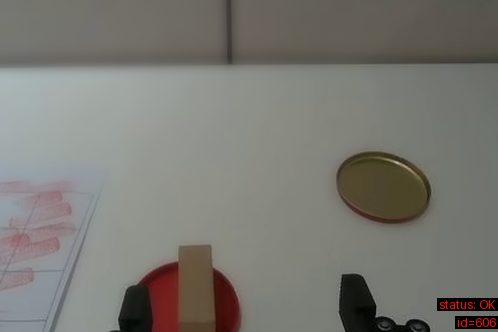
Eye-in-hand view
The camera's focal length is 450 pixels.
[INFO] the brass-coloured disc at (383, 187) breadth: 2.7 inches
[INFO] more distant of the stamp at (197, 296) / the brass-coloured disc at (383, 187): the brass-coloured disc
